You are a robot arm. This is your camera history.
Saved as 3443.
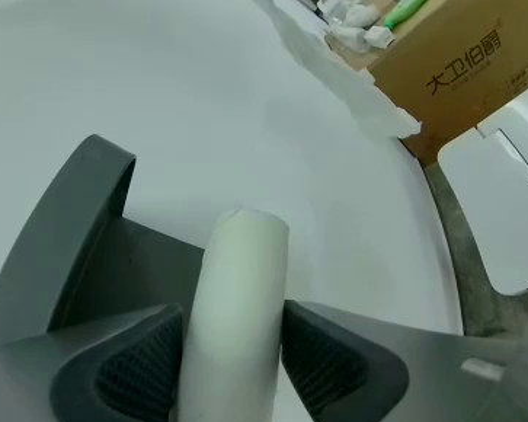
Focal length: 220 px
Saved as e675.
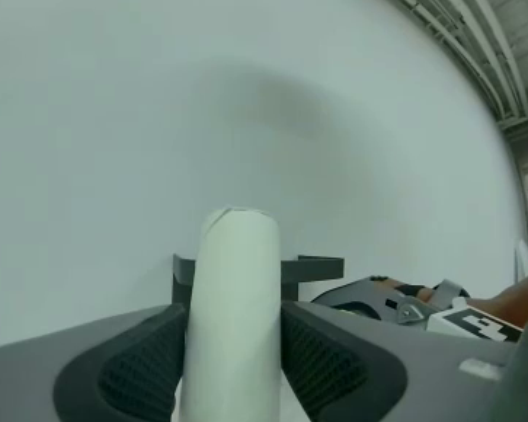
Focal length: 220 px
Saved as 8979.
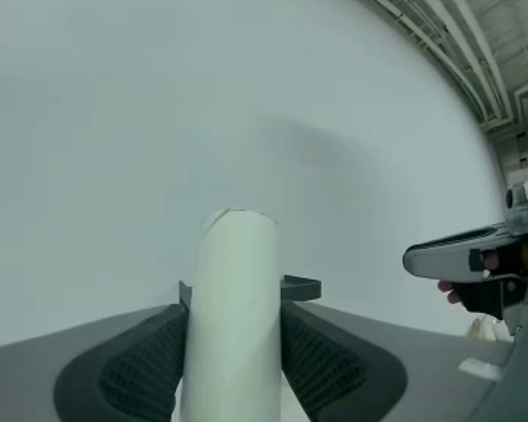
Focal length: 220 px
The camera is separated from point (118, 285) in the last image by 9 in.
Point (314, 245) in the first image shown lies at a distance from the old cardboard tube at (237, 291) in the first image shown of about 8 in.
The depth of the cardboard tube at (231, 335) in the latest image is 4 in.
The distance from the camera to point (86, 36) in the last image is 9 in.
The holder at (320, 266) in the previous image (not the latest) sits 8 in from the camera.
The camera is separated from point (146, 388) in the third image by 3 in.
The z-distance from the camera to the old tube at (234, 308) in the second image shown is 3 in.
